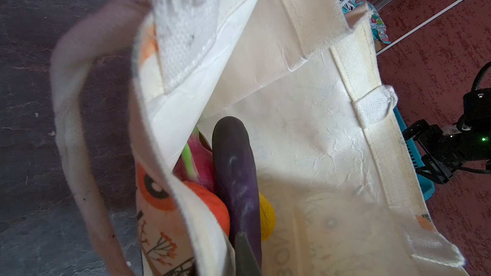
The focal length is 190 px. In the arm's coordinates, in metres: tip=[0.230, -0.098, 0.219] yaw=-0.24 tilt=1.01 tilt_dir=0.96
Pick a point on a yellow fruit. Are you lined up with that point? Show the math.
Yellow fruit: at (266, 208)
Where the gripper would land if lowered vertically: (143, 236)
Error right in the image ≈ 0.123 m
Error up in the image ≈ 0.028 m
Image right, in the arm's axes = (cos(yaw), sin(yaw)) = (cos(-0.24), sin(-0.24)) = (0.971, -0.238)
Image up, in the arm's axes = (-sin(yaw), cos(yaw)) = (0.238, 0.971)
Move = error right * image right + error up * image up = 0.123 * (0.971, -0.238) + 0.028 * (0.238, 0.971) = (0.126, -0.002) m
Target = tip + move = (0.230, -0.098) + (0.126, -0.002) = (0.356, -0.100) m
Distance to move = sqrt(0.126^2 + (-0.002)^2) = 0.126 m
Lined up (within 0.02 m)? 0.126 >= 0.02, so no
